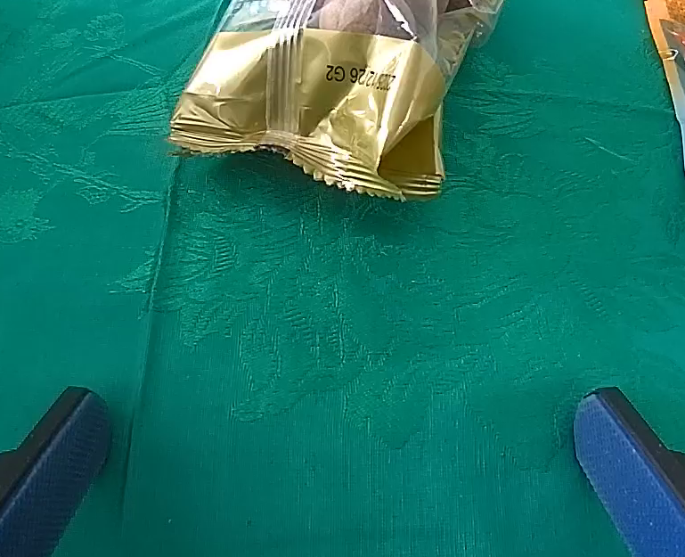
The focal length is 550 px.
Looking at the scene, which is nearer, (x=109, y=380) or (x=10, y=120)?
(x=109, y=380)

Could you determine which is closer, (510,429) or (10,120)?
(510,429)

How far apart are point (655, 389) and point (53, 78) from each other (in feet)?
0.730

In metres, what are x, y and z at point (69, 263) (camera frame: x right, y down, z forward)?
(-0.074, -0.003, 0.137)

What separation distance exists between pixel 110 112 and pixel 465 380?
139 millimetres

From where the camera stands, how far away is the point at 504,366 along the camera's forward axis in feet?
0.404

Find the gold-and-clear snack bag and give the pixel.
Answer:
[341, 51]

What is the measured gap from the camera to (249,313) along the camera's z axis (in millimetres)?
130

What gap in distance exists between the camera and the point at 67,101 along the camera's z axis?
173 millimetres

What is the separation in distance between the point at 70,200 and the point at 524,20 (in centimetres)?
18.3

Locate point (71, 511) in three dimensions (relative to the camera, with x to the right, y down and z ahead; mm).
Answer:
(-52, 46, 91)

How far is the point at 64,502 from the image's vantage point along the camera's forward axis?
0.089m

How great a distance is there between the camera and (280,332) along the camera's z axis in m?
0.128

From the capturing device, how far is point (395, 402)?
0.391 feet

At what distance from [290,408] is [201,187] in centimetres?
6.9

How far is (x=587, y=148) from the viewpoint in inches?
6.31

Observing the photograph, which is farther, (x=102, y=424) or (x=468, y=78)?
(x=468, y=78)

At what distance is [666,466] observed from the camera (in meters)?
0.078
